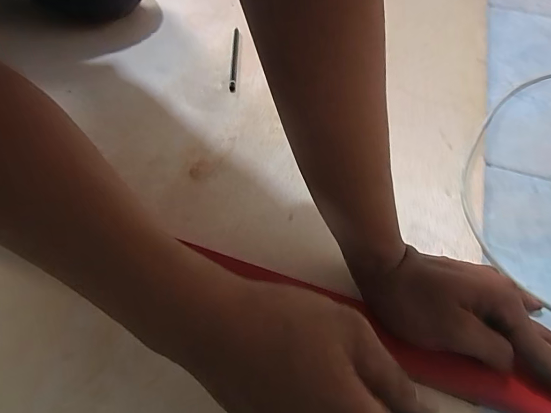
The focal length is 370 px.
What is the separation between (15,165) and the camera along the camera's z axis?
24.0cm

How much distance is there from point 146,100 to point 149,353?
0.31 metres

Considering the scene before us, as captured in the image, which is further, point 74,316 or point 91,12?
point 91,12

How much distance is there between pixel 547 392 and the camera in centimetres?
25.6

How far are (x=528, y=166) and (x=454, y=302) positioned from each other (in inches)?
10.52

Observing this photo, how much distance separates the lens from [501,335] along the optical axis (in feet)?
0.82

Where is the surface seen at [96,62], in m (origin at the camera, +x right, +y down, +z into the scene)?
(-0.239, -0.192, 0.490)

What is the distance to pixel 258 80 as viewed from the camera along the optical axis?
495mm

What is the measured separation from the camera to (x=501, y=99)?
0.50 metres

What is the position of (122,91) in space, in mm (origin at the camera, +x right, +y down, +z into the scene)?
(-195, -148, 470)

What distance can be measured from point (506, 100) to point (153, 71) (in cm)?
47.6

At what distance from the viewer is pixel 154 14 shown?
1.917 feet

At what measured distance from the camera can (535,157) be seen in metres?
0.43

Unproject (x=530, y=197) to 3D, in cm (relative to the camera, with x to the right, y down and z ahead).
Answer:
(27.9, -1.0, 40.3)

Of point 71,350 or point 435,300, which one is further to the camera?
point 71,350

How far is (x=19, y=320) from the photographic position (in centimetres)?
29.8

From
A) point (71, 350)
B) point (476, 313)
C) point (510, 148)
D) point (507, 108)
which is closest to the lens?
point (476, 313)

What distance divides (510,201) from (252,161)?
0.28 m

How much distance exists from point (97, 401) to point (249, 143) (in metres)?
0.28

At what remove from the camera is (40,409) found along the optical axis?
0.26m

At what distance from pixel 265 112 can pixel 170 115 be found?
117 mm

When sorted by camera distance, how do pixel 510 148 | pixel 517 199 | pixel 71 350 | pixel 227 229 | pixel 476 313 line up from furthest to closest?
pixel 510 148
pixel 517 199
pixel 227 229
pixel 71 350
pixel 476 313

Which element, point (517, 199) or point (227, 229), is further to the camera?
point (517, 199)
